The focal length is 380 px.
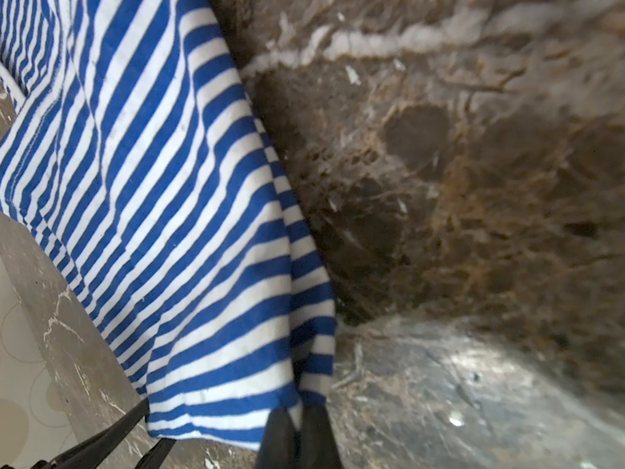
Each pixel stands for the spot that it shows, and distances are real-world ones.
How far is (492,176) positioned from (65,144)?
0.676ft

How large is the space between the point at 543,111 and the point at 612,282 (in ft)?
0.106

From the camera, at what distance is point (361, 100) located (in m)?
0.094

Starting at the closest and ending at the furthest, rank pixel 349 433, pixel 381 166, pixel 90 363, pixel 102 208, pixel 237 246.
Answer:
pixel 381 166, pixel 237 246, pixel 349 433, pixel 102 208, pixel 90 363

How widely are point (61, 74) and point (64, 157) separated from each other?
0.042 metres

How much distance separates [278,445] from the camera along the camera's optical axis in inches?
3.20

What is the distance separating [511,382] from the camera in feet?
0.308

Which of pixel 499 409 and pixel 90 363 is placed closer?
pixel 499 409

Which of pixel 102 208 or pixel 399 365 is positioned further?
pixel 102 208

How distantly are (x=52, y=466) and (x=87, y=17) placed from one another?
236 millimetres

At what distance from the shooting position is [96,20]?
0.127 metres

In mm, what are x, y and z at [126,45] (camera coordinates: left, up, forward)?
(65, 61, 127)

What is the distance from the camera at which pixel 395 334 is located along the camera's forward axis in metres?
0.112

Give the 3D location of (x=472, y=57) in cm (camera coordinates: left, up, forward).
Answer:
(-3.1, 3.3, 7.5)

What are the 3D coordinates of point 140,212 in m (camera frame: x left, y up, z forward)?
(0.073, 0.009, 0.159)

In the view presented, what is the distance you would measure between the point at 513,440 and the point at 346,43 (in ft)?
0.325

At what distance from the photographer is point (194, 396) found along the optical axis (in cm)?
14.2

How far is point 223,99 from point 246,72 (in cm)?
1.3

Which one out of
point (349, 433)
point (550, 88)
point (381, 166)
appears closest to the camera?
point (550, 88)

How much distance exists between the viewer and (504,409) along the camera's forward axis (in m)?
0.097

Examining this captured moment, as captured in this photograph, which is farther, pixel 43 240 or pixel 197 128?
pixel 43 240

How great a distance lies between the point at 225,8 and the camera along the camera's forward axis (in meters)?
0.112

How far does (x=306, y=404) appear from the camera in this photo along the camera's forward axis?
9.8 cm
